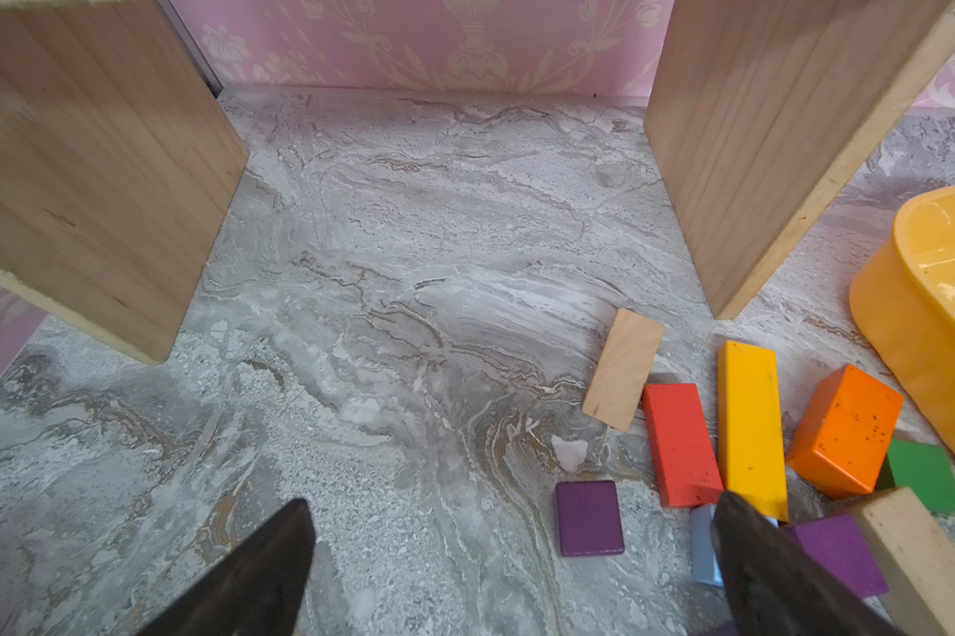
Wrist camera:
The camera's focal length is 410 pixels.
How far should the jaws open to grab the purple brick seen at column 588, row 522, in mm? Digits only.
29

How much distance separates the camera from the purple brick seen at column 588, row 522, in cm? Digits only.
19.2

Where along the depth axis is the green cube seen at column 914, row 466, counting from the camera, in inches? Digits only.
8.4

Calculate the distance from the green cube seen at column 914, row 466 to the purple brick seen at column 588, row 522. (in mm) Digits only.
177

